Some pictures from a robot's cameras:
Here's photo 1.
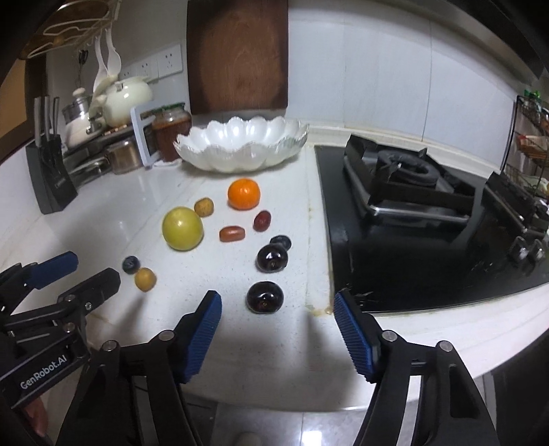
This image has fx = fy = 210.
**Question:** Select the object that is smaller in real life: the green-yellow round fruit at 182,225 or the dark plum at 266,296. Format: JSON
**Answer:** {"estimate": "dark plum"}

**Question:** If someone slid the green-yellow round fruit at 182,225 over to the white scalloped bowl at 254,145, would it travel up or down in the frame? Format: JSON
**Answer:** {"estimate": "up"}

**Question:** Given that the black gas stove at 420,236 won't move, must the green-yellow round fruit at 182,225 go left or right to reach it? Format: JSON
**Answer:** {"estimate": "right"}

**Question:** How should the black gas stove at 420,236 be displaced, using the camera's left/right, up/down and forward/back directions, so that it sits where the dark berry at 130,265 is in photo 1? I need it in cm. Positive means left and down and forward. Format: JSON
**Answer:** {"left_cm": 35.1, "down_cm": 3.3, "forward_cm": -3.5}

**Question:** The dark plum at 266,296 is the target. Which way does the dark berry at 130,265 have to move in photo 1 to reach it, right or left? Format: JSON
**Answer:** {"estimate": "right"}

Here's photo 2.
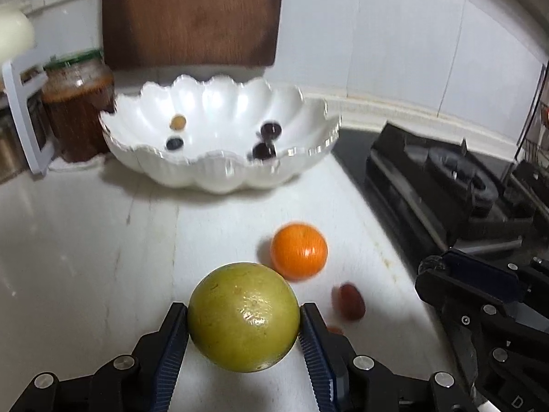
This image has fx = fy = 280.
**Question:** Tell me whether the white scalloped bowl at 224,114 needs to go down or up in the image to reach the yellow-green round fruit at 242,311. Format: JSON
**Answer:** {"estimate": "down"}

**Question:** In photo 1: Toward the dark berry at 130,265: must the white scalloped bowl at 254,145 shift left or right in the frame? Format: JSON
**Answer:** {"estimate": "left"}

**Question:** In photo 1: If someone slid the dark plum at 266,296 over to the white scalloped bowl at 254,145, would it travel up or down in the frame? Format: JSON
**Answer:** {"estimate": "up"}

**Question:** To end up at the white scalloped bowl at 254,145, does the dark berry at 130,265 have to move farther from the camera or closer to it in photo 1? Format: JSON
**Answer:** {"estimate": "farther"}

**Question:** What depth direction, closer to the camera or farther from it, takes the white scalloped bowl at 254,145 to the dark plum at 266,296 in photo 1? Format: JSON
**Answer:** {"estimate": "closer"}

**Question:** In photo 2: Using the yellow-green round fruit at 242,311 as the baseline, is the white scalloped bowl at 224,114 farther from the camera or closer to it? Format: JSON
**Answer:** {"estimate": "farther"}

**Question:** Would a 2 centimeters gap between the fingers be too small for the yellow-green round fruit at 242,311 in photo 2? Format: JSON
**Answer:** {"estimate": true}

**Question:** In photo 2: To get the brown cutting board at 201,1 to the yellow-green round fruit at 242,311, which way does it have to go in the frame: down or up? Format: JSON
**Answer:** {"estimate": "down"}

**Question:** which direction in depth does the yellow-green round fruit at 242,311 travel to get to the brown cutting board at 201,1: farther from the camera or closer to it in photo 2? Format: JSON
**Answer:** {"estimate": "farther"}

